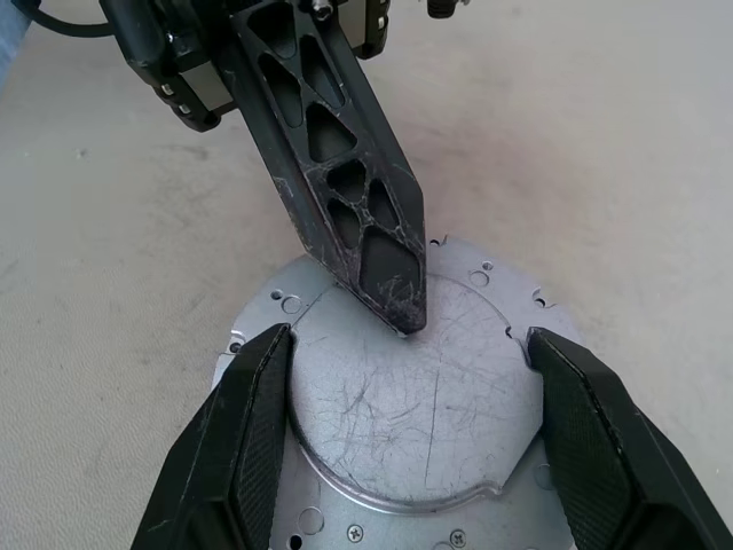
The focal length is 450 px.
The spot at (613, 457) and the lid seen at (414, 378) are 4.0 cm apart.
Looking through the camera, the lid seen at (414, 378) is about 9.7 cm away.
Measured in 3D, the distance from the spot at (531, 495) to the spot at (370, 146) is 7.9 cm.
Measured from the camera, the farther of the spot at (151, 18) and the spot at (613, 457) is the spot at (151, 18).
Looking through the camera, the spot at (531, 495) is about 8.9 cm away.
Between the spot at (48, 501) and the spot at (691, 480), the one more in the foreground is the spot at (691, 480).
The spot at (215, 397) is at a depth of 7.8 cm.
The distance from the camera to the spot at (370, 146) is 9.7 cm.
